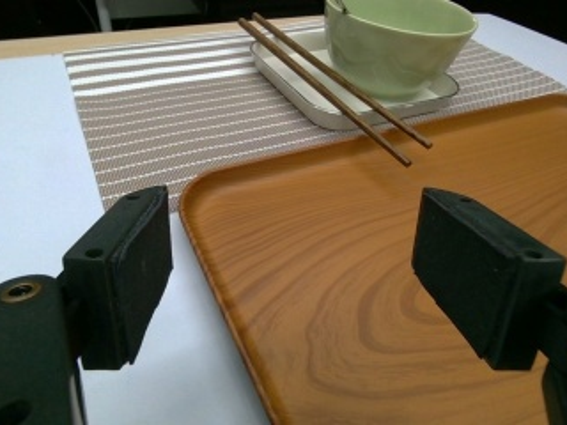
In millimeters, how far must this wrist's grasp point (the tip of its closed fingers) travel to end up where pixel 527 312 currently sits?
58

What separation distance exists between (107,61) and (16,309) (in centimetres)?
32.6

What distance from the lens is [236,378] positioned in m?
0.153

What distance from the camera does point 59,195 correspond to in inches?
8.18

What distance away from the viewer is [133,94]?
0.295 metres

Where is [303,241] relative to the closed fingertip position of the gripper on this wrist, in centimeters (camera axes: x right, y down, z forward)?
(0.5, 1.3, 8.9)

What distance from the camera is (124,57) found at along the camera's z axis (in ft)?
1.106

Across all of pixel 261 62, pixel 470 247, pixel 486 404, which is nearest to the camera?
pixel 470 247

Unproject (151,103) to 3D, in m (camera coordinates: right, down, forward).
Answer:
(-0.101, -0.083, 0.290)

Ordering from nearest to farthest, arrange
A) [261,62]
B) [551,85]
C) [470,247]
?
[470,247] → [261,62] → [551,85]

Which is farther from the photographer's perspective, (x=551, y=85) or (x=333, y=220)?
(x=551, y=85)

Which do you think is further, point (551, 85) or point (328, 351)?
point (551, 85)

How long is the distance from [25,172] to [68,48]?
0.179m

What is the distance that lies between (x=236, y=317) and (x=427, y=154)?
0.605ft

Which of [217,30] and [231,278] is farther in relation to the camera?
[217,30]

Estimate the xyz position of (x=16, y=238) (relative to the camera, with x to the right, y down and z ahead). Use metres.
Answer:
(-0.132, 0.013, 0.184)

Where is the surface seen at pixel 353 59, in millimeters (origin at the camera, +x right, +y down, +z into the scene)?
(55, -122, 308)

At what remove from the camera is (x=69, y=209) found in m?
0.202

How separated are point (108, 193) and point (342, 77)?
19.9 centimetres

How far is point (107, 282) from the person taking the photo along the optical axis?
68 millimetres

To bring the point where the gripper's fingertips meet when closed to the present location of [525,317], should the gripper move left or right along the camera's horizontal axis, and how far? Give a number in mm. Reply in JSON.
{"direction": "right", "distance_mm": 41}

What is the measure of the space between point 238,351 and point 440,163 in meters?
0.194

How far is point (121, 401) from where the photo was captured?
0.139 metres

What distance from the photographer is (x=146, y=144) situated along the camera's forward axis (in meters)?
0.252

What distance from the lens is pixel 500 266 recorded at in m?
0.076

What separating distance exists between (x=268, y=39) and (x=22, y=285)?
13.02 inches

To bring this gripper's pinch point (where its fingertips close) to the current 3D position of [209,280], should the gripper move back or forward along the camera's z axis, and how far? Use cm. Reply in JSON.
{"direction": "forward", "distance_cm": 5.5}
